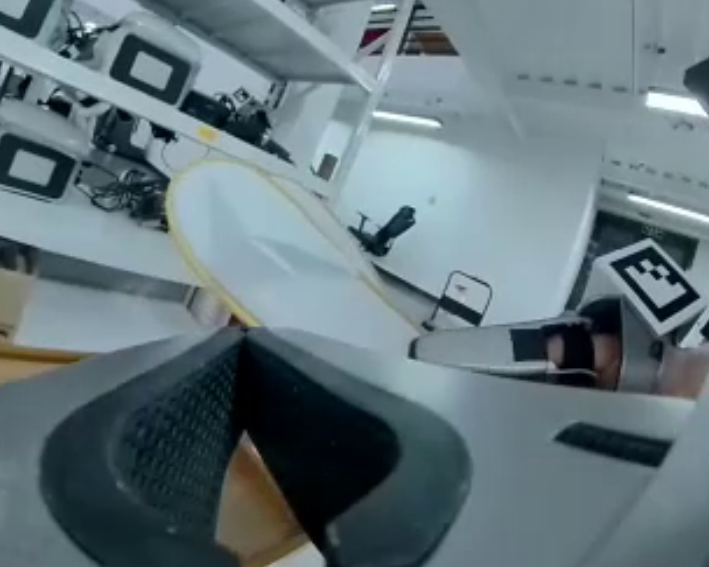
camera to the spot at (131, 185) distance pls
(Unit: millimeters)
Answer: approx. 1099 mm
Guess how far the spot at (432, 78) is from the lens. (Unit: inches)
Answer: approx. 162.5 in
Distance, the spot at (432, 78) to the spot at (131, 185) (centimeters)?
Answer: approx. 421.3 cm
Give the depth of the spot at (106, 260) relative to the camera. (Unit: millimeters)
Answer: approx. 756 mm
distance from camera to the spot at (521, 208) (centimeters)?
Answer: approx. 458.6 cm
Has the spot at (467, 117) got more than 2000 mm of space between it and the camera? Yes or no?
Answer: yes
